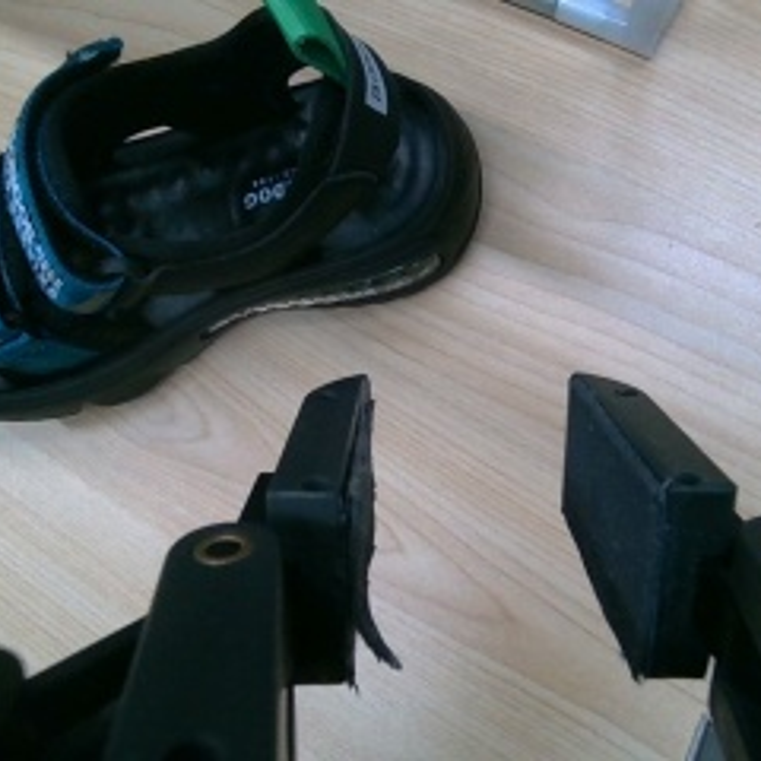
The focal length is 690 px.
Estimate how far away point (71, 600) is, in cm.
23.0
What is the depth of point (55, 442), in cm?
24.0
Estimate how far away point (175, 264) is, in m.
0.167
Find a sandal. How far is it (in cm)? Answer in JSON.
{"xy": [207, 195], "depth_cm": 21.7}
